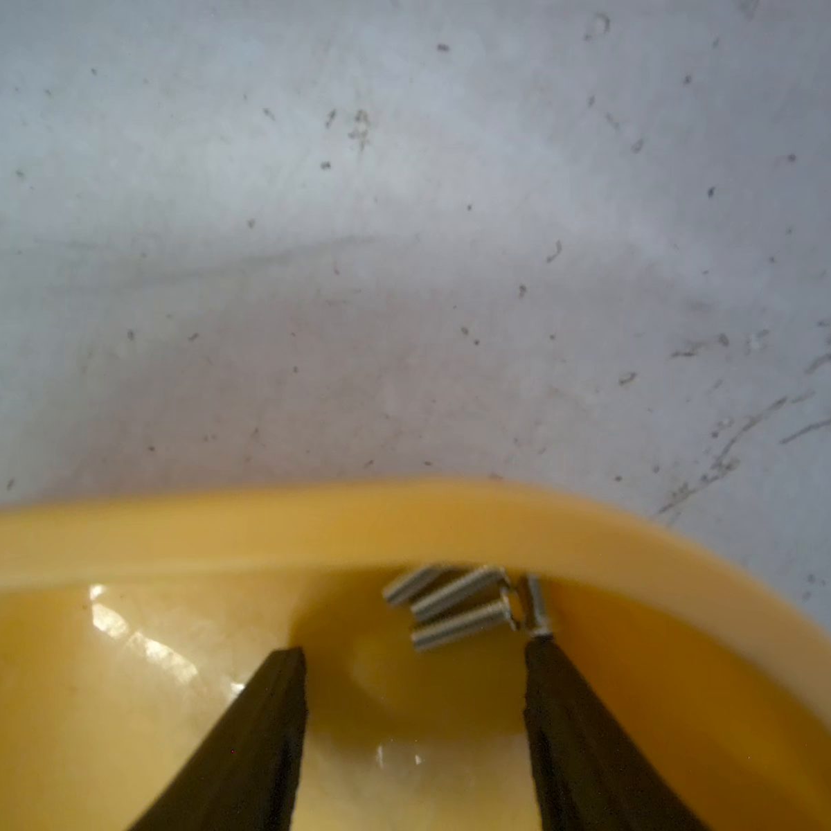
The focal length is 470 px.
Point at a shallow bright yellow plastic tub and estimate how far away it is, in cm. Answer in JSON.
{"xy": [1, 665], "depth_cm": 9.7}
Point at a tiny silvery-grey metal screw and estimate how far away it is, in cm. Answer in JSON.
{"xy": [486, 575], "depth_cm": 10.0}
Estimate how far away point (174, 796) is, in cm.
6.0
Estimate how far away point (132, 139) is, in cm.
9.7
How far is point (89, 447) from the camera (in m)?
0.099
